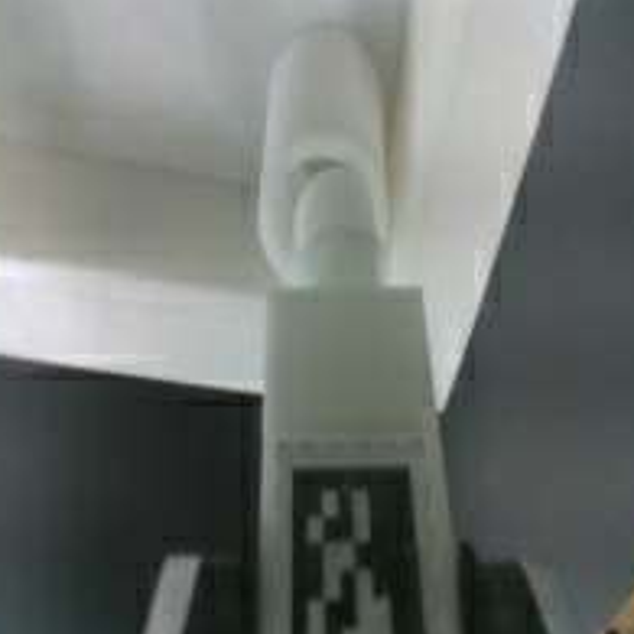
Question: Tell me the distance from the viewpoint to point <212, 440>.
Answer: Maybe 231 mm.

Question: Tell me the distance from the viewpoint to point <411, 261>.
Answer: Maybe 136 mm.

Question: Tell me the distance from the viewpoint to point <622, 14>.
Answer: Maybe 136 mm.

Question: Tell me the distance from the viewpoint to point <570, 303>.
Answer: Maybe 188 mm.

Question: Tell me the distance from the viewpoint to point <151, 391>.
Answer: Maybe 214 mm.

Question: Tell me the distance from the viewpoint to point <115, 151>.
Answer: Maybe 152 mm.

